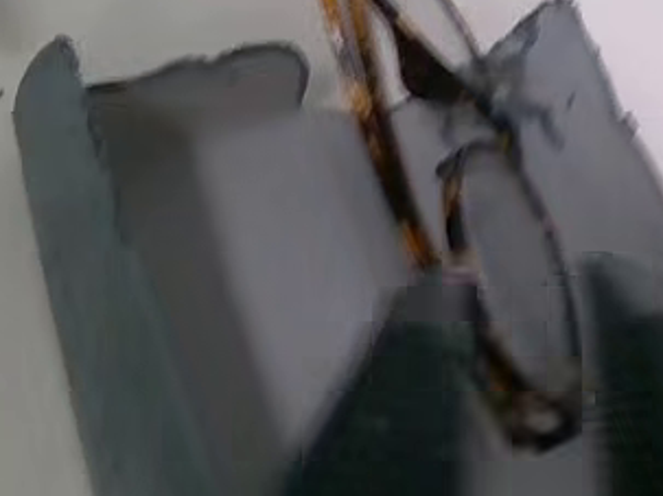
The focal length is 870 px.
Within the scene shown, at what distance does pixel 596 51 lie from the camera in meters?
0.213

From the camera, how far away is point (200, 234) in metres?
0.159

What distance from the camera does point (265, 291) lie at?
0.521ft

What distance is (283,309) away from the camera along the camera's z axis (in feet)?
0.517

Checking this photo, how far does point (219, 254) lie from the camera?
15.9 centimetres

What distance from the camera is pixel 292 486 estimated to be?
0.229 feet

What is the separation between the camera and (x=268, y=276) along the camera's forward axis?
0.160m

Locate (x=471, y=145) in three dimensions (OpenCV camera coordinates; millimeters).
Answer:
(30, -22, 182)

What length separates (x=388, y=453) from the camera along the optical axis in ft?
0.219

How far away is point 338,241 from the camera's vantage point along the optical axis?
166 millimetres
